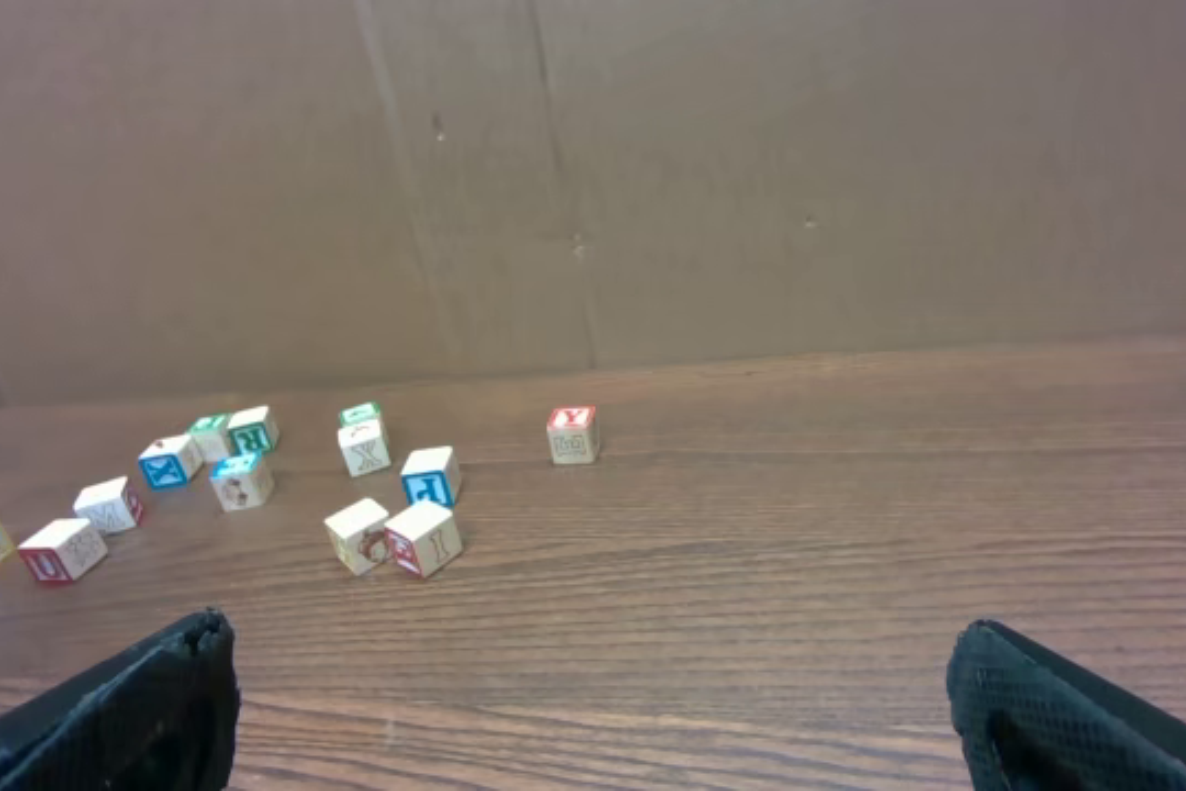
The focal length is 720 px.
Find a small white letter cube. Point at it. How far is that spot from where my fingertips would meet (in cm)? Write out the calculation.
Where the fingertips would meet: at (609, 654), depth ~ 9.5 cm
Small white letter cube: at (356, 526), depth ~ 42.5 cm
Forward = object depth - fingertip depth = 42.5 - 9.5 = 33.0 cm
Right of the fingertips ~ -15.2 cm
Down from the fingertips ~ 4.5 cm
Total distance = sqrt(forward**2 + right**2 + down**2) = sqrt(33.0**2 + (-15.2)**2 + 4.5**2) = 36.6 cm
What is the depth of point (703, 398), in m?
0.572
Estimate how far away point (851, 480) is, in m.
0.440
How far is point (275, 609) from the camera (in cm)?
41.3
